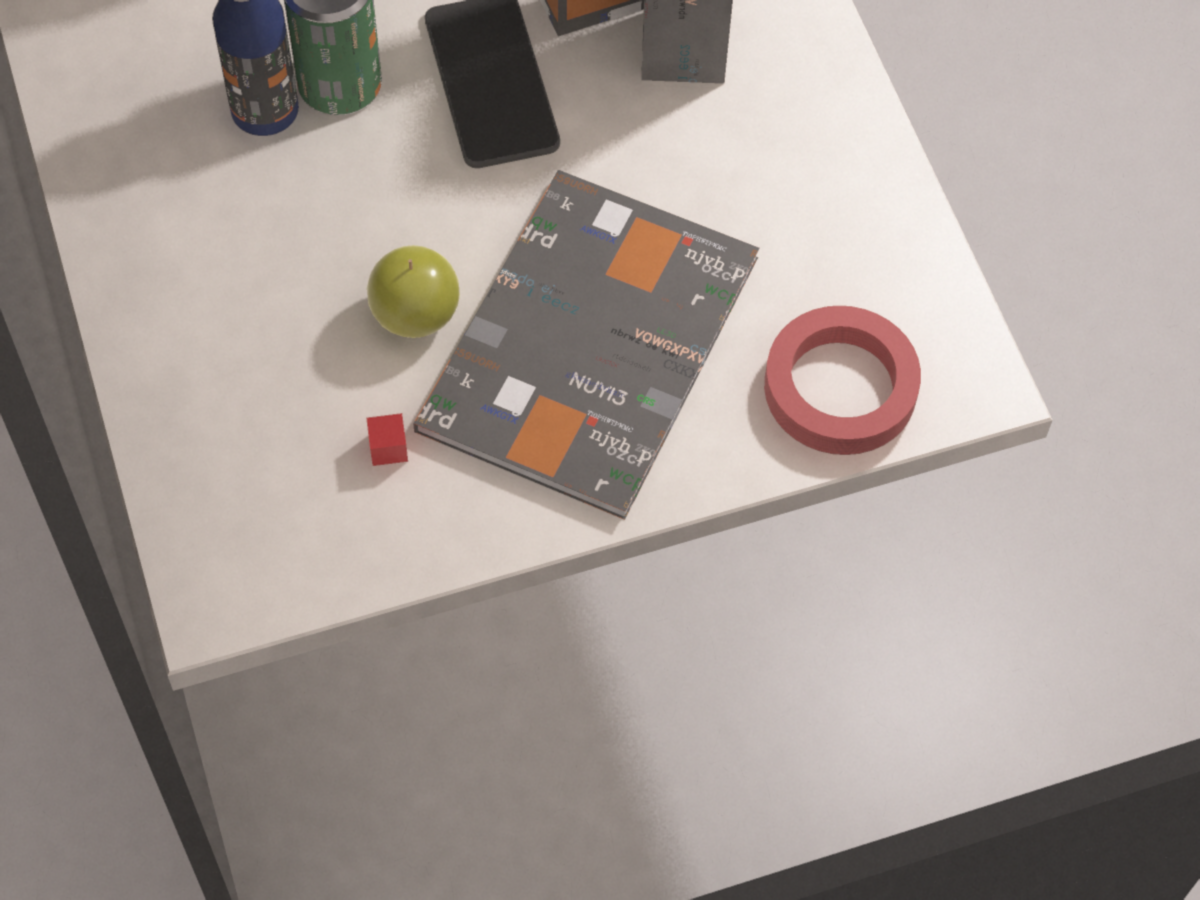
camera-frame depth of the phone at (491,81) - 1.8 meters
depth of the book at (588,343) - 1.7 meters
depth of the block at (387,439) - 1.7 meters
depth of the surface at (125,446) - 1.7 meters
